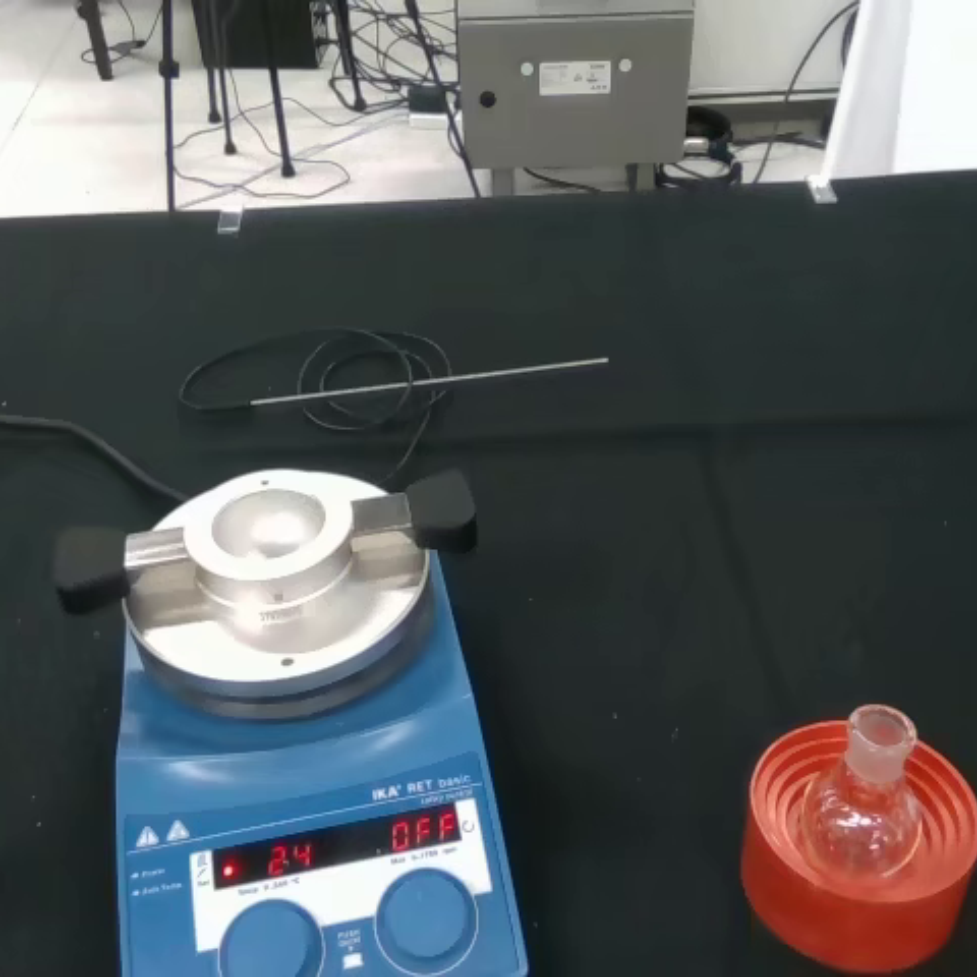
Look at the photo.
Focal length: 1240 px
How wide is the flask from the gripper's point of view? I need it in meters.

0.043 metres.

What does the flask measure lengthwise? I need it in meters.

0.074 metres.

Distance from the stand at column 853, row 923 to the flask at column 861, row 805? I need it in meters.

0.046 metres.

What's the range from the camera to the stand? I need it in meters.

0.503 metres.

